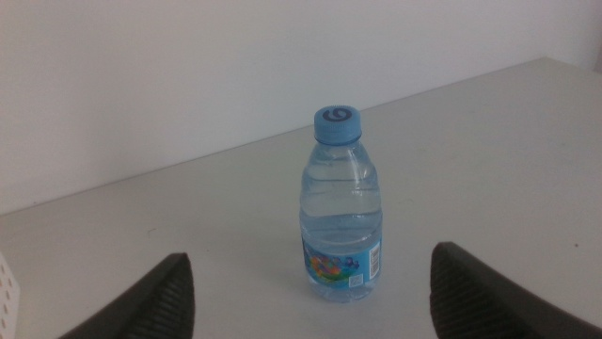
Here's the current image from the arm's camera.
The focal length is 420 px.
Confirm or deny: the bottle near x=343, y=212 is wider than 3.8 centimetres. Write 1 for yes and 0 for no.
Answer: 1
